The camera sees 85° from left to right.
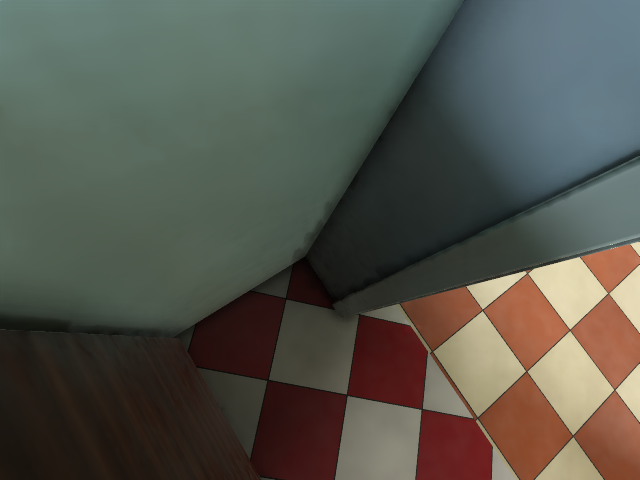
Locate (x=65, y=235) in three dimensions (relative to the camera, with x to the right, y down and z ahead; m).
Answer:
(-0.150, -0.003, 0.207)

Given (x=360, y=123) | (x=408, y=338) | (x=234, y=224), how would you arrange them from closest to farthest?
(x=360, y=123)
(x=234, y=224)
(x=408, y=338)

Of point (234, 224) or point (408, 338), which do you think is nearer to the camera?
point (234, 224)

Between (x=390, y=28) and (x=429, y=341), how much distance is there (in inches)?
34.46

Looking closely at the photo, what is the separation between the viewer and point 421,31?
0.24 m

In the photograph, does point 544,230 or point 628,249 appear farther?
point 628,249

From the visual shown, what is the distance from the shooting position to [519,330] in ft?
3.31

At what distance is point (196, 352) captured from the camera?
839 mm

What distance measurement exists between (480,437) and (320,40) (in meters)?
1.03

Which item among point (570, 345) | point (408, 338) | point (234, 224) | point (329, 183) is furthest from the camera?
point (570, 345)

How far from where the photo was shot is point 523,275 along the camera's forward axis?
1061 millimetres

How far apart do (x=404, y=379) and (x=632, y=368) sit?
2.358ft

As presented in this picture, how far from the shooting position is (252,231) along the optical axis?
43.4cm

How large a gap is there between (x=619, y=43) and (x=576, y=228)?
4.44 inches

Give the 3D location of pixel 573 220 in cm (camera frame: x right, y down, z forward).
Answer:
(17.3, -1.3, 24.0)

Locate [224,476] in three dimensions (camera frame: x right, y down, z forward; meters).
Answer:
(-0.138, 0.341, 0.507)

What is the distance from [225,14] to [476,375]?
3.399 ft

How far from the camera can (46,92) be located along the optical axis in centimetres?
12.4

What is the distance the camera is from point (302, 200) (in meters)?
0.44

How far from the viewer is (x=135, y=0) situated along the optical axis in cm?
11.4

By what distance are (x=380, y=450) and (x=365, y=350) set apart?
9.19 inches

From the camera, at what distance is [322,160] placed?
14.00 inches

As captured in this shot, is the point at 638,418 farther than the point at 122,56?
Yes
